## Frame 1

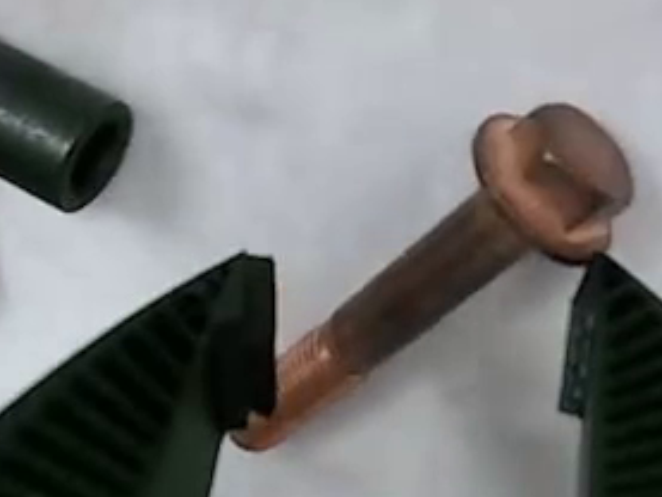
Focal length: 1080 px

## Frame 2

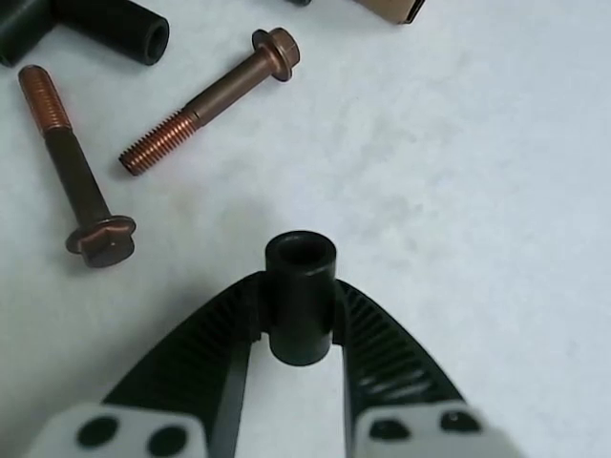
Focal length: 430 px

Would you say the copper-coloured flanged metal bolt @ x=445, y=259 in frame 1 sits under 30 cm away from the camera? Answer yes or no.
Yes.
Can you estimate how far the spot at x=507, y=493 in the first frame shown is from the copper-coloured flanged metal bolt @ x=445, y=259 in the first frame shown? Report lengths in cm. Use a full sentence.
The distance separating the copper-coloured flanged metal bolt @ x=445, y=259 in the first frame shown and the spot at x=507, y=493 in the first frame shown is roughly 4.2 cm.
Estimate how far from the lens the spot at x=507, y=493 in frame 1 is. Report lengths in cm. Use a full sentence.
The depth at the spot at x=507, y=493 in frame 1 is 16.1 cm.
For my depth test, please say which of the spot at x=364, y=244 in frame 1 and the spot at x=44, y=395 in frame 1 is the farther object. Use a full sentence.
From the camera's viewpoint, the farther of the spot at x=364, y=244 in frame 1 and the spot at x=44, y=395 in frame 1 is the spot at x=364, y=244 in frame 1.
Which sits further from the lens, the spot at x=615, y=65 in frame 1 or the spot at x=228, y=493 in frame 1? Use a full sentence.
Depth comparison of the spot at x=228, y=493 in frame 1 and the spot at x=615, y=65 in frame 1: the farther is the spot at x=228, y=493 in frame 1.
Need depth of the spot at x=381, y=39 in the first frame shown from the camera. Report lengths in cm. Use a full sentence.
The z-distance from the camera to the spot at x=381, y=39 in the first frame shown is 14.0 cm.
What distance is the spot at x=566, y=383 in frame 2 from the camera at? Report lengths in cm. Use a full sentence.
Looking through the camera, the spot at x=566, y=383 in frame 2 is about 15.8 cm away.
